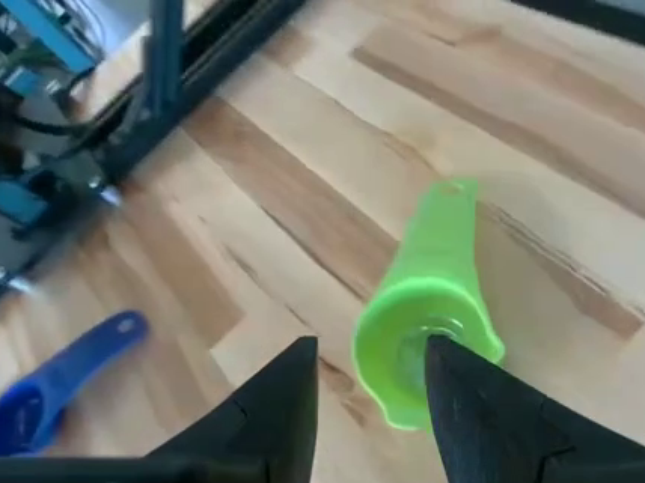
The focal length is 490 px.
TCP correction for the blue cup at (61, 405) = 19.0 cm to the left, then 13.4 cm down
